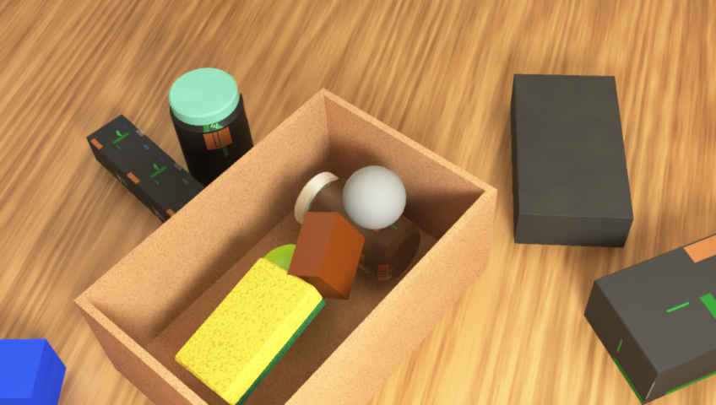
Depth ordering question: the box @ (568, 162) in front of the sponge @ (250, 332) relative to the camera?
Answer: Nope
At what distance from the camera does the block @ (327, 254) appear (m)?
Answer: 0.702
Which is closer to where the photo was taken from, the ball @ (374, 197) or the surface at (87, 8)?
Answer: ball @ (374, 197)
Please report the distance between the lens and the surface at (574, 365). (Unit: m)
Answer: 0.762
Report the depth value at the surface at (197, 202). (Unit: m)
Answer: 0.743
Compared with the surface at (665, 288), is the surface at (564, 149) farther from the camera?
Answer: Yep
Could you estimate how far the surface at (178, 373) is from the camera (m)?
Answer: 0.774
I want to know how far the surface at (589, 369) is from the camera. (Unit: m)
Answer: 0.759
